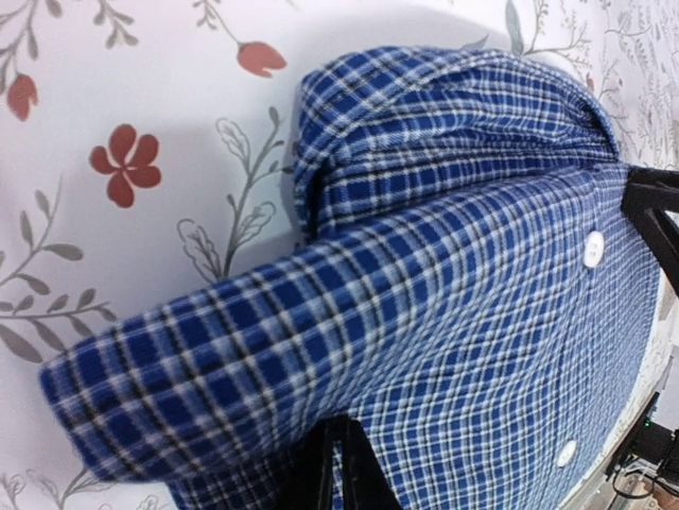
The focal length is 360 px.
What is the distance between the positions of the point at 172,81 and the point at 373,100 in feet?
0.147

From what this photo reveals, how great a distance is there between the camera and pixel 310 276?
0.067 m

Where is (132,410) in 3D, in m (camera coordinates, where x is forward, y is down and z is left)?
(0.056, 0.030, 0.038)

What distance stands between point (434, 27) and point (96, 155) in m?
0.102

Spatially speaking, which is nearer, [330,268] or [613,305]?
[330,268]

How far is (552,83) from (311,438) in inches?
5.38

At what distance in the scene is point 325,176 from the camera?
0.252 ft

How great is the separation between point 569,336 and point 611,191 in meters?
0.070

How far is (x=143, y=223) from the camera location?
0.072m

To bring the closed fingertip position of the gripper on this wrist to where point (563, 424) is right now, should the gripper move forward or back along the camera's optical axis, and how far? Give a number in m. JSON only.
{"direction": "forward", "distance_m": 0.022}

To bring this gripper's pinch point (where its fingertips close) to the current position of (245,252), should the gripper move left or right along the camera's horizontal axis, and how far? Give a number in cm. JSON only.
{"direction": "left", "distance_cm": 2.2}

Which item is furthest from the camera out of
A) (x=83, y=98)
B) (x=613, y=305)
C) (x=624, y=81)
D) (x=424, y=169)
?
(x=624, y=81)

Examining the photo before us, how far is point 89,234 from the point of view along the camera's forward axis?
0.067m

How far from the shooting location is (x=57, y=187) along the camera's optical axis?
0.062m

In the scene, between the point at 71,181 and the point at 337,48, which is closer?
the point at 71,181

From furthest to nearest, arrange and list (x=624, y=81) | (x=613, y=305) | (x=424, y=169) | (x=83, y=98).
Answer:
1. (x=624, y=81)
2. (x=613, y=305)
3. (x=424, y=169)
4. (x=83, y=98)

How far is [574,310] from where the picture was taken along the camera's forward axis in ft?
0.364

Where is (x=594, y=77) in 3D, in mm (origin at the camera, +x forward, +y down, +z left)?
(149, -96, -143)

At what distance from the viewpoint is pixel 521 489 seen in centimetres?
10.7

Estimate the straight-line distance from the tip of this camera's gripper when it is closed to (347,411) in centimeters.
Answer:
1.2

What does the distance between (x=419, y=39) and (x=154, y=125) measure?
0.259ft

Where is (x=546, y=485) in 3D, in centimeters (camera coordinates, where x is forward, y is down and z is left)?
(11.7, 10.3, -9.2)

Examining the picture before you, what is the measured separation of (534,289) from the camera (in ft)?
0.308

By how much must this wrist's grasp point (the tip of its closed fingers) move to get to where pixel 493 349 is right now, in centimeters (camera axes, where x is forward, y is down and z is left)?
(0.1, -2.3, -4.5)

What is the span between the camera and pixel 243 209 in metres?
0.082

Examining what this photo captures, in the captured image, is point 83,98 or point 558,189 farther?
point 558,189

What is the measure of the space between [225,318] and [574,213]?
0.351ft
